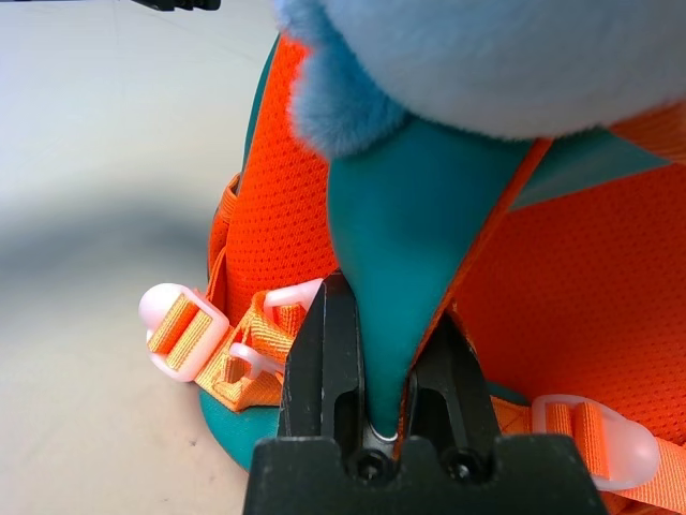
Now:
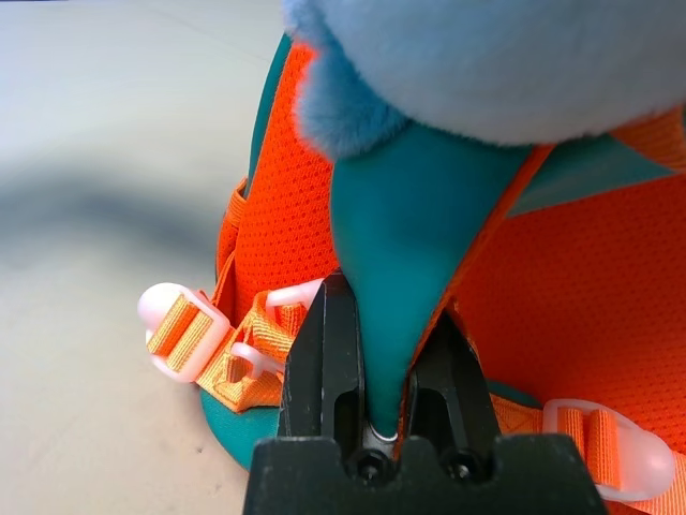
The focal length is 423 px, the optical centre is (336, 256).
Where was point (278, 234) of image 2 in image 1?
[267, 234]
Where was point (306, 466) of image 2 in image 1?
on the gripper
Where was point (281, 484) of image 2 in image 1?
on the gripper
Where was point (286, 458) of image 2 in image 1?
on the gripper
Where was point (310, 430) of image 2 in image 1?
on the gripper
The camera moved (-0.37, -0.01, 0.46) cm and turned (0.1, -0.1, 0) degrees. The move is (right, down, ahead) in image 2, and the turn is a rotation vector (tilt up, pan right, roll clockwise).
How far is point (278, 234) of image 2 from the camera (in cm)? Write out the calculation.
Match in image 1: (267, 234)
Lens distortion: small
With the camera's turn undone = (267, 234) rotated by (-0.1, 0.1, 0) degrees = (268, 235)
Parallax in x = 268 − 278 = -10 px
Pixels from centre = 268 − 336 = -68 px
Depth = (focal length × move right − pixels from centre × move ahead) ÷ parallax = (423 × (-0.37) − (-68) × 0.46) ÷ (-10) = (-156.51 − (-31.28)) ÷ (-10) = -125.23 ÷ (-10) = 12.5 cm
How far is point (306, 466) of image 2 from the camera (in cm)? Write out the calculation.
Match in image 1: it moves with the camera, so can't triangulate
Depth by eye ≈ 6.2 cm
